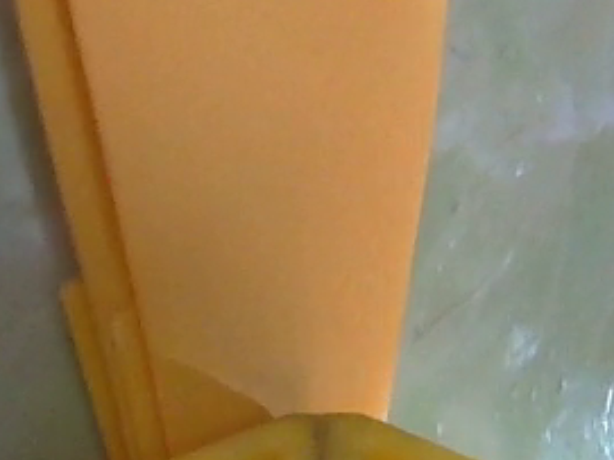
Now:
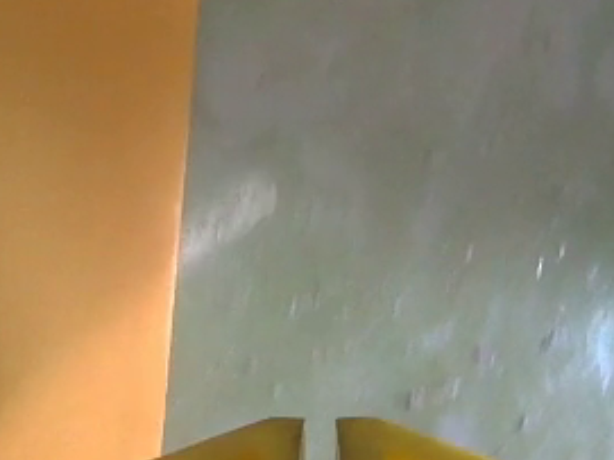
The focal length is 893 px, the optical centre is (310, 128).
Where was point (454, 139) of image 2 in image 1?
[587, 353]
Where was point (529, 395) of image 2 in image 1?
out of view
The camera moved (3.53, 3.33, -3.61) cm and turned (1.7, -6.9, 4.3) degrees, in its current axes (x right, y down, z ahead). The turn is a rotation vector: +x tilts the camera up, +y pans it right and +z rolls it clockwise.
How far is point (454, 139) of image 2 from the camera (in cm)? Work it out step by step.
Match in image 1: (587, 353)
Lens distortion: small
Corrected for the turn = (587, 353) rotated by (-1.7, 6.9, -4.3) degrees = (731, 366)
Disparity in x = 731 - 454 = 277 px
Pixels from centre = 731 - 310 = 421 px
Depth = (focal length * move right - pixels from centre * move ahead) / disparity = (893 * 3.53 - 421 * (-3.61)) / 277 = (3152.29 - (-1519.81)) / 277 = 4672.1 / 277 = 16.9 cm
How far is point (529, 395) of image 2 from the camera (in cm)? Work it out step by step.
Match in image 1: out of view, so can't triangulate
Depth ~ 18.7 cm
